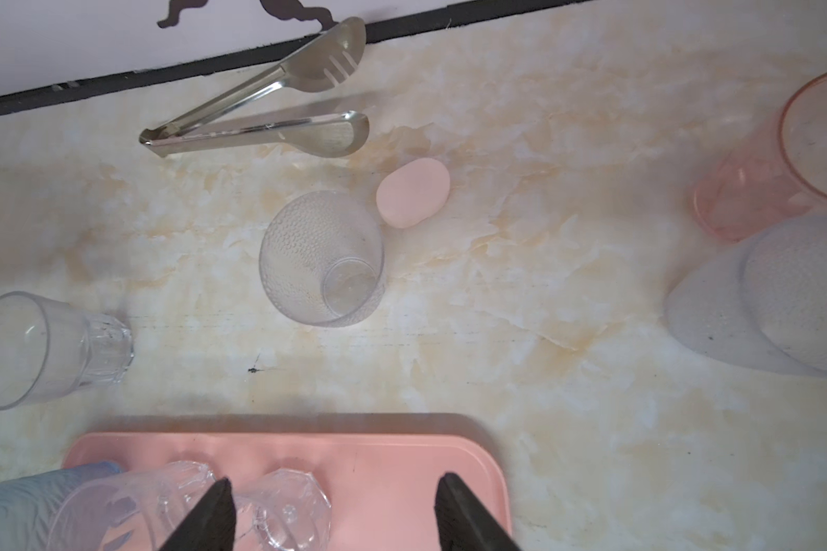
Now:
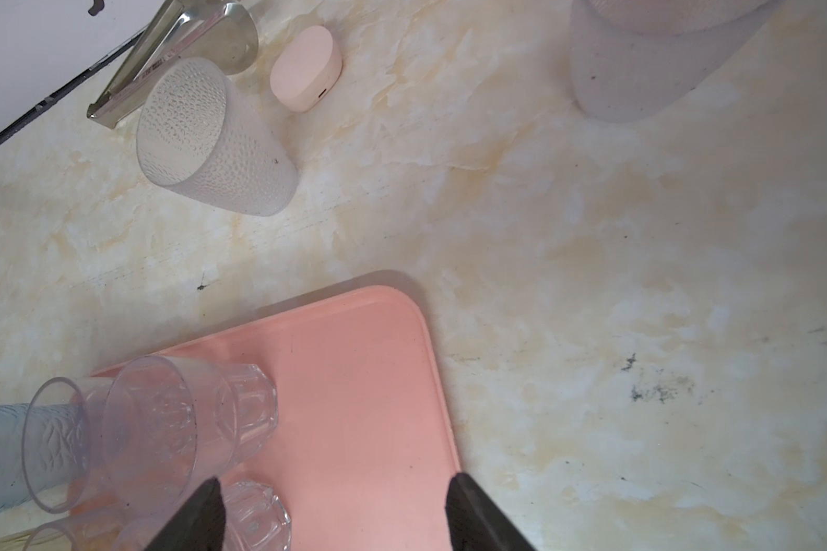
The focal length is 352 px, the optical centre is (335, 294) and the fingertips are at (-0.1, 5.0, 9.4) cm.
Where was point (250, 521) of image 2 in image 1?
out of view
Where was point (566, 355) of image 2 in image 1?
[625, 545]
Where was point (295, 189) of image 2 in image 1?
[379, 303]
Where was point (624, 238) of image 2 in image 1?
[688, 453]
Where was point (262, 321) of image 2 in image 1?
[327, 435]
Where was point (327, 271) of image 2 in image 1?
[402, 397]
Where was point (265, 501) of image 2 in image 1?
out of view
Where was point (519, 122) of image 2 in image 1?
[610, 318]
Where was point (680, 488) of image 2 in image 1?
out of view
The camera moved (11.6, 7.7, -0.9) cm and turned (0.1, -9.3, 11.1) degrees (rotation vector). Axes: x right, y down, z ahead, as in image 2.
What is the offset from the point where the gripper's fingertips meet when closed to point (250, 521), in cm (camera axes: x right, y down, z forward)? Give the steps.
In image 1: out of view, so can't triangulate
Estimated depth ≈ 23.4 cm
Right of the camera ≈ -5.6 cm
Down from the camera ≈ 14.2 cm
From the fingertips = (right, down, depth) - fingertips = (-5.6, 14.2, 23.4) - (-0.1, 5.0, 9.4) = (-5.5, 9.2, 14.0) cm
Would the fingertips close on that exact spot? no
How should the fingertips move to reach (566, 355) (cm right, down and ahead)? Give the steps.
In image 1: (625, 545)
Lens distortion: small
Corrected for the turn = (625, 545) rotated by (-0.1, 9.3, -11.1) degrees = (793, 515)
Parallax in x = 793 - 566 = 227 px
Pixels from centre = 793 - 335 = 458 px
Depth = (focal length × move right - pixels from centre × move ahead) / parallax = (352 × 11.6 - 458 × (-0.9)) / 227 = (4083.2 - (-412.2)) / 227 = 4495.4 / 227 = 19.8 cm
Right of the camera ≈ 13.1 cm
Down from the camera ≈ 3.3 cm
From the fingertips = (right, down, depth) - fingertips = (13.1, 3.3, 19.8) - (-0.1, 5.0, 9.4) = (13.2, -1.7, 10.4) cm
Would the fingertips close on that exact spot? no
